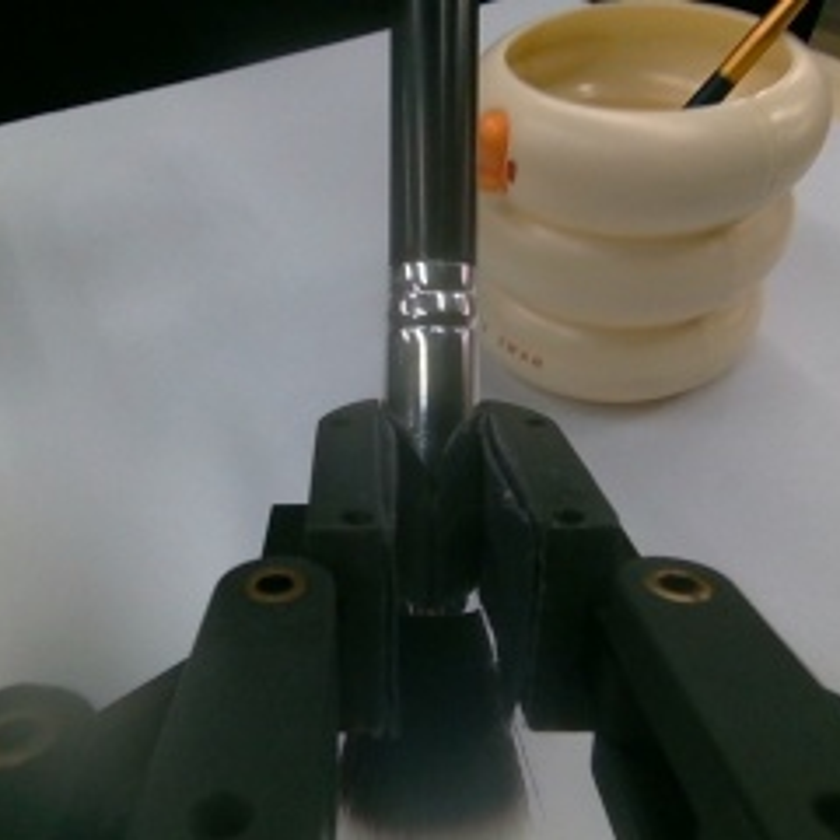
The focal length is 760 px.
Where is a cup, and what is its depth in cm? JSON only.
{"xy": [635, 183], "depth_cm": 19.1}
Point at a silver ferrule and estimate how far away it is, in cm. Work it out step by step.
Position in the image: (432, 302)
Edge pixels: (430, 260), (430, 467)
Span in pixels = 467 − 260 = 207 px
Actual span ≈ 2.3 cm
Depth = focal length × actual span ÷ span in pixels = 760 × 2.3 ÷ 207 = 8.4 cm
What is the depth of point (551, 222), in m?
0.21
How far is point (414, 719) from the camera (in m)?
0.09
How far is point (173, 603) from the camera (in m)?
0.22
